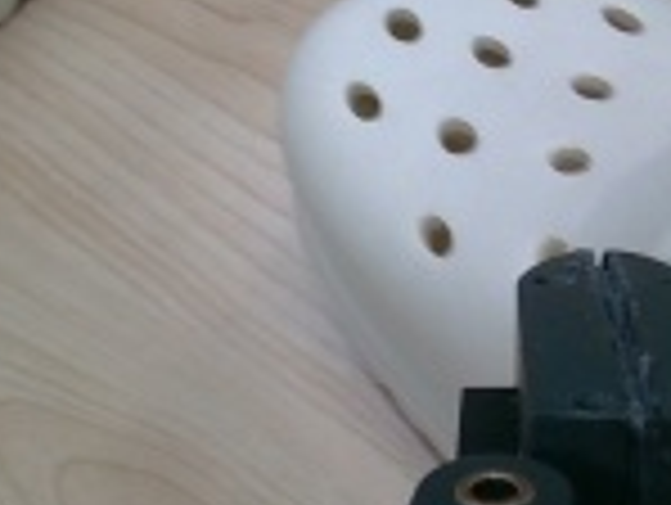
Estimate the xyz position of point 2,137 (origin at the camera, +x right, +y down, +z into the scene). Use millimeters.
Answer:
(-96, -34, 314)

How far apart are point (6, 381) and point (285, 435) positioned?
7.9cm

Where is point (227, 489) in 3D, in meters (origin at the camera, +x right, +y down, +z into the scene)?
(-0.023, 0.054, 0.229)

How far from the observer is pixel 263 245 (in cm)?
26.2

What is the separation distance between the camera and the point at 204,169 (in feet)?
0.926

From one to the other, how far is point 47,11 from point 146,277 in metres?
0.118

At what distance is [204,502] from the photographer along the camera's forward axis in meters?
0.229

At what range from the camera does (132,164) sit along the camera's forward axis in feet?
0.957

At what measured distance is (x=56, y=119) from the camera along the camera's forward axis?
31.1 centimetres

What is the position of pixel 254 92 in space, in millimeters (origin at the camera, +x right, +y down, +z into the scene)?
(-22, -46, 292)

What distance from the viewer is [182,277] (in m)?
0.265

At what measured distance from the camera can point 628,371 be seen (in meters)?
0.083

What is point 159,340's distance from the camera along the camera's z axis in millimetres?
257

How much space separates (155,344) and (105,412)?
0.020 metres

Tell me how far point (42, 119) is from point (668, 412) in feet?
0.878

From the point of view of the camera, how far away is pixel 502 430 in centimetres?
9.0
